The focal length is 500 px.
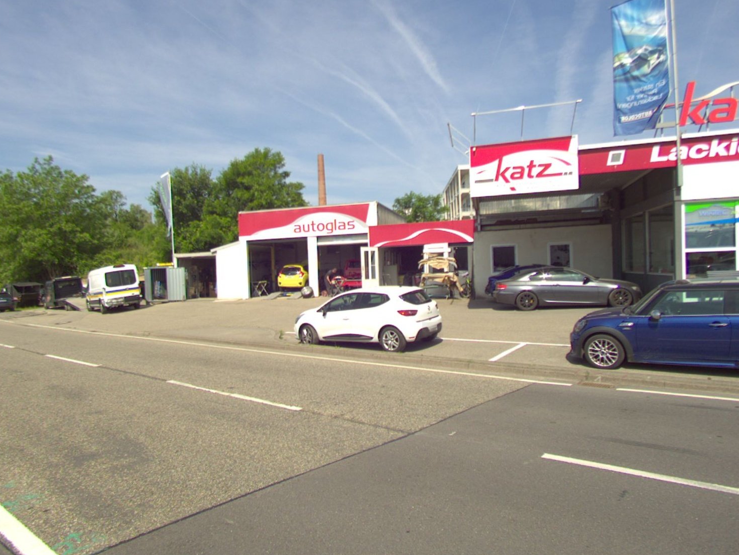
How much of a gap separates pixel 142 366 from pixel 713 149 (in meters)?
15.5

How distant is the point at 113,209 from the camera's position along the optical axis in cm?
4533

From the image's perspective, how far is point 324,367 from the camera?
1043 centimetres

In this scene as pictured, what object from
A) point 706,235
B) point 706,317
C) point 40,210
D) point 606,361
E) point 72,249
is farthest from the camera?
point 72,249

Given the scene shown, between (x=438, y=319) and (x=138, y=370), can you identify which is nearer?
(x=138, y=370)

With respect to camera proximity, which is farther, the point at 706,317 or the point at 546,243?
the point at 546,243

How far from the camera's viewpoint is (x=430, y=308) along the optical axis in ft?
38.8

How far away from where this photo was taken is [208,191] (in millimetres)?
40873

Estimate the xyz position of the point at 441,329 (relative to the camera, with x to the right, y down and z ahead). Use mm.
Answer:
(1686, 1196, 12058)

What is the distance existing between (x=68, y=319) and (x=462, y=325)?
24018 mm

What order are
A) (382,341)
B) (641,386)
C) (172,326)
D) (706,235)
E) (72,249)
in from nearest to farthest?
(641,386)
(382,341)
(706,235)
(172,326)
(72,249)

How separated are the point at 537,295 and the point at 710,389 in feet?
32.2

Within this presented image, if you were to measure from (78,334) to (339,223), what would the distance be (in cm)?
1347

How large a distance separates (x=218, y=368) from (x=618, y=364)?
7.42 metres

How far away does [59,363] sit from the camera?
11.3 metres

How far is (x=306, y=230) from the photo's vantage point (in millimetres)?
27055

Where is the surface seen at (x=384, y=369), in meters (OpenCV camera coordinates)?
(0.28, 1.75, 9.89)

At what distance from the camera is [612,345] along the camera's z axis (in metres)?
8.83

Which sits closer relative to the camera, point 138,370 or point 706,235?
point 138,370

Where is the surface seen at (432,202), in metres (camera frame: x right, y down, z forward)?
(4.87, -5.67, 39.73)

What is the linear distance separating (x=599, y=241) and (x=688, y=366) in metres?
13.9

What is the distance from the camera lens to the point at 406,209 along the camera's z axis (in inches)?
1532

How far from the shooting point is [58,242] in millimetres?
41383
